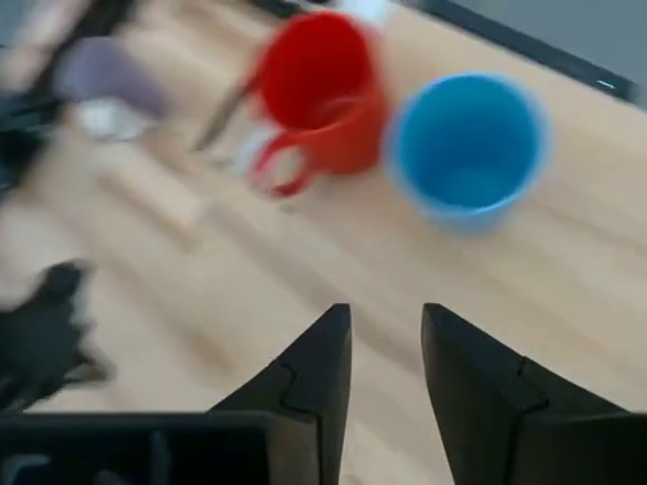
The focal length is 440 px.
Prompt: Working left-to-right across the frame, which of the red mug and the cup gets handled last, the red mug or the cup?
a. the cup
b. the red mug
Response: a

Prompt: Is pulling the red mug to the left in the photo a way to move it away from the cup?
a. no
b. yes
Response: b

